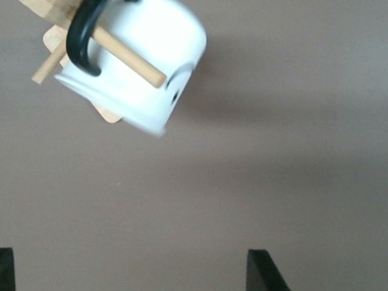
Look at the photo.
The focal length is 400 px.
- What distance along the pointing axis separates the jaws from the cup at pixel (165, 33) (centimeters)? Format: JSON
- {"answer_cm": 11.5}
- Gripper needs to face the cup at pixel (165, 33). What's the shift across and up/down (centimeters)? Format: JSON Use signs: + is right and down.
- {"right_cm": 1.7, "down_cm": -11.2}
